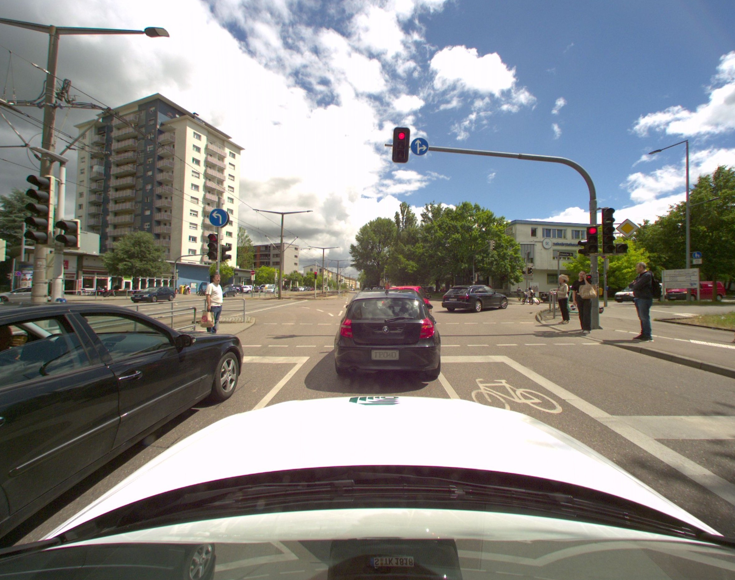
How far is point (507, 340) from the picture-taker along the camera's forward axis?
25.9ft

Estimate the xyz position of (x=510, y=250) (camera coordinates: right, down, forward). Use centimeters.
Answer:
(1654, -457, 3489)

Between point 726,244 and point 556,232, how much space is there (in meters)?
28.5

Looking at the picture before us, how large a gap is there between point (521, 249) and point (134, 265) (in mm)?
51096

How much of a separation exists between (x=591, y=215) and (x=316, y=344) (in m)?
9.13

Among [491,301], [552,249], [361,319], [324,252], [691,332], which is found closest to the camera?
[361,319]

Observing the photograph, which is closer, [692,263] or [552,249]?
[692,263]

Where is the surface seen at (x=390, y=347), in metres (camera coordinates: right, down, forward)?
(0.33, 0.81, 4.37)

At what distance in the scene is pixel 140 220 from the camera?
211 feet

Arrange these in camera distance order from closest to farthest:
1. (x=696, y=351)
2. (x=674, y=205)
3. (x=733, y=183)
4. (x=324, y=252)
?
1. (x=696, y=351)
2. (x=733, y=183)
3. (x=674, y=205)
4. (x=324, y=252)

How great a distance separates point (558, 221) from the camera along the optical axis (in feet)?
138

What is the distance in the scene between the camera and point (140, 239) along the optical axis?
42.8 m

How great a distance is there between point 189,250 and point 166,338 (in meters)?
70.4

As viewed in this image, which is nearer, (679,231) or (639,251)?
(679,231)

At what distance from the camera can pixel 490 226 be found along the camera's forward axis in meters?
40.1

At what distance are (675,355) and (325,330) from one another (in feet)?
27.4

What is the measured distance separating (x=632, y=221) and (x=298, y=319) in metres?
12.1

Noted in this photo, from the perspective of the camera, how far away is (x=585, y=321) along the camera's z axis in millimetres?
8657

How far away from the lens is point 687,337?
8.25m

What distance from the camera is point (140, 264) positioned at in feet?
138

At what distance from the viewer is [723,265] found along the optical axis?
1774 cm

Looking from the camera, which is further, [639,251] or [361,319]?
[639,251]

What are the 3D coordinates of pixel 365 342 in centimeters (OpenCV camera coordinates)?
(-3, 75, 443)
